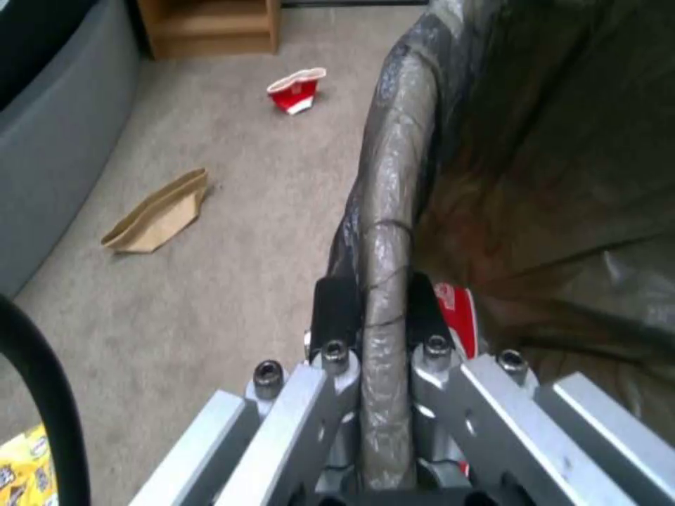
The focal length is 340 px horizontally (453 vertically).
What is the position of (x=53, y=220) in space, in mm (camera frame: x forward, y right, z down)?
(671, -561, -53)

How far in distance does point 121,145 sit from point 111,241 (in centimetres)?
30.3

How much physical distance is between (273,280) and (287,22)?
36.06 inches

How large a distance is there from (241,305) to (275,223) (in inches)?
6.40

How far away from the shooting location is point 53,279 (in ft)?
2.101

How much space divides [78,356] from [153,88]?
67.3 centimetres

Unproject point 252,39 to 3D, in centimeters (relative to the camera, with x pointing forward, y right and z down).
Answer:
(111.8, -27.6, -53.4)

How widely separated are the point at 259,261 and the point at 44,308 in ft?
1.262

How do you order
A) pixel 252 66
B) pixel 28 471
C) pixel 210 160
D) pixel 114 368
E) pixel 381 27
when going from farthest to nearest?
pixel 381 27 > pixel 252 66 > pixel 210 160 > pixel 114 368 > pixel 28 471

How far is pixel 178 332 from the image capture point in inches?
22.92

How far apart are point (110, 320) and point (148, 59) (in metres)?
0.779

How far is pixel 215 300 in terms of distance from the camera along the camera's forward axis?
2.023 feet

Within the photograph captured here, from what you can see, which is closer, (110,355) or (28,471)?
(28,471)

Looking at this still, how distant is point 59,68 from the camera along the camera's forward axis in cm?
68.5

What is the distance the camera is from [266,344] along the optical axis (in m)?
0.571

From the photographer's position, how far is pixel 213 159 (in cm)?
83.2

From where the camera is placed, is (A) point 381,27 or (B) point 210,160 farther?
(A) point 381,27

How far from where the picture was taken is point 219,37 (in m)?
1.107

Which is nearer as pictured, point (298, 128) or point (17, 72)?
point (17, 72)

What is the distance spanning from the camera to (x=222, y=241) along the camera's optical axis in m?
0.690

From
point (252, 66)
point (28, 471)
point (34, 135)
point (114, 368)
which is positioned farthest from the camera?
point (252, 66)

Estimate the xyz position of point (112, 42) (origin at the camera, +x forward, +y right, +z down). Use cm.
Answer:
(84.1, -55.7, -39.8)

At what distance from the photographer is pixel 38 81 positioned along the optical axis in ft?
2.129
